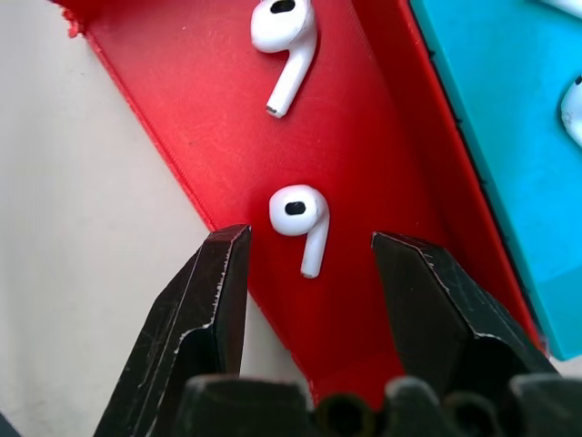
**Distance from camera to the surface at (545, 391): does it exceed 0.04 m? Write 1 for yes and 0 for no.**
1

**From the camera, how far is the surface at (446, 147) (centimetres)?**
about 8 cm

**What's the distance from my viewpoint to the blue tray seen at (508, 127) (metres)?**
about 0.09 m

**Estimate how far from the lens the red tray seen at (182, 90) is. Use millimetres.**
about 106 mm

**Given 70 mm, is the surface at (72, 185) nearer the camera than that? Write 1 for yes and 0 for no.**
0

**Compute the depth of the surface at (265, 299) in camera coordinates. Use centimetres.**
about 11 cm

